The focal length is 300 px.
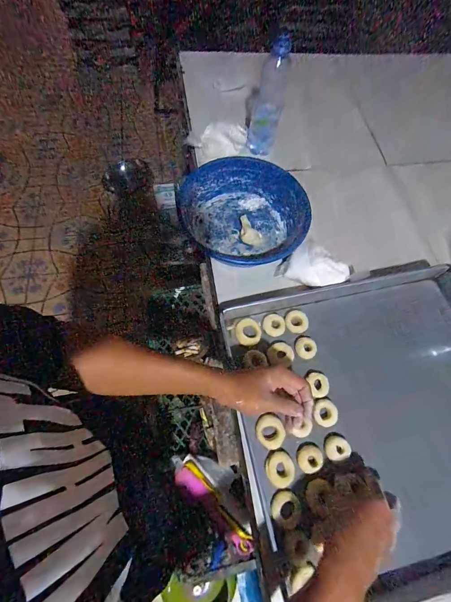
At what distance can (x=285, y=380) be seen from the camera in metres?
0.439

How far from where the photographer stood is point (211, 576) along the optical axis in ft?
1.804

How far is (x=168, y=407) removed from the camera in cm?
67.6

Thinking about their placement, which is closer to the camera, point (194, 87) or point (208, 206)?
point (208, 206)

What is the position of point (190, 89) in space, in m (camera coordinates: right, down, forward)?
(-0.107, -0.653, 0.932)

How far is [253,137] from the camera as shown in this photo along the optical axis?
2.405 ft

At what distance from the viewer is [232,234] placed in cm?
65.4

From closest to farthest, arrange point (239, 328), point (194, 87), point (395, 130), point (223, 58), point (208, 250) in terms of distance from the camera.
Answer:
point (239, 328) → point (208, 250) → point (395, 130) → point (223, 58) → point (194, 87)

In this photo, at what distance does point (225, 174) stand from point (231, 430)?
54.2cm

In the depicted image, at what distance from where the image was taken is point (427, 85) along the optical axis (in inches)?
25.26

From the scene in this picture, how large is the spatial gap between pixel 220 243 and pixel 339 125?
415 millimetres

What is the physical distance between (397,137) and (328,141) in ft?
0.512

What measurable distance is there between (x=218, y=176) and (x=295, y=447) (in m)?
0.560

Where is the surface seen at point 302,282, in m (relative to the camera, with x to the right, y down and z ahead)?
(0.153, -0.037, 0.603)

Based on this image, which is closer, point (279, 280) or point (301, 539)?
point (301, 539)

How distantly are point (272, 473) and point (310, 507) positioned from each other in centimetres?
6.9

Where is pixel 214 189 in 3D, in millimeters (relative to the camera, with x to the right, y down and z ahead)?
(-26, -248, 675)

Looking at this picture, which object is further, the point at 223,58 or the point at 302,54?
the point at 223,58

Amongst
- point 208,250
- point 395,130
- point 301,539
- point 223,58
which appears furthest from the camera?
point 223,58

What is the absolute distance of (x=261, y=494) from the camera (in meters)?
0.474

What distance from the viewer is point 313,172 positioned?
31.98 inches

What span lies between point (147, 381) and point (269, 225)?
17.07 inches

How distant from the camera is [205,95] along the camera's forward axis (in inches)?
37.47
